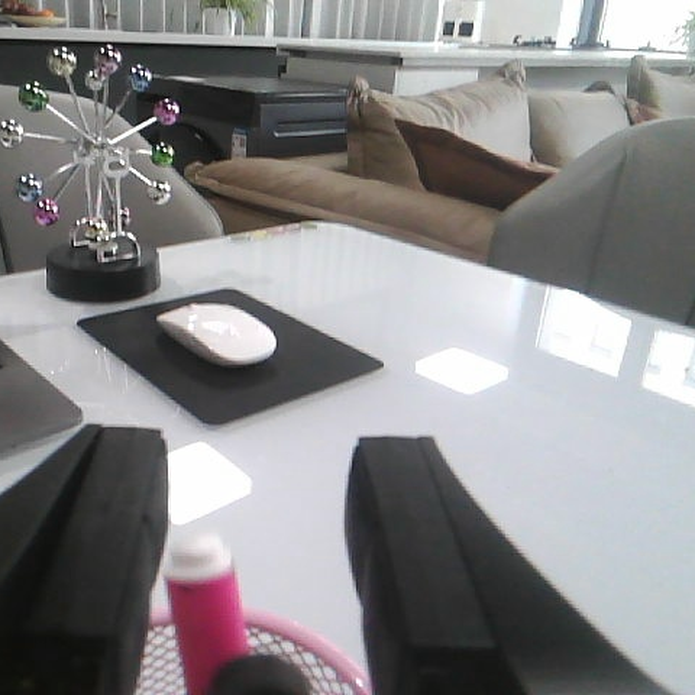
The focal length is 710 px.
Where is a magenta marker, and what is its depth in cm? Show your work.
Pixel: (200, 575)
Endpoints: (174, 620), (241, 607)
Span in pixels = √((241 - 174)² + (620 - 607)²) = 68 px
True span ≈ 1.3 cm
Distance = focal length × true span / span in pixels = 710 × 1.3 / 68 = 13.6 cm
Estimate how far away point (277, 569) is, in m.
0.345
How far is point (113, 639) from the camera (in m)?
0.074
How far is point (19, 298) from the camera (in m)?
0.654
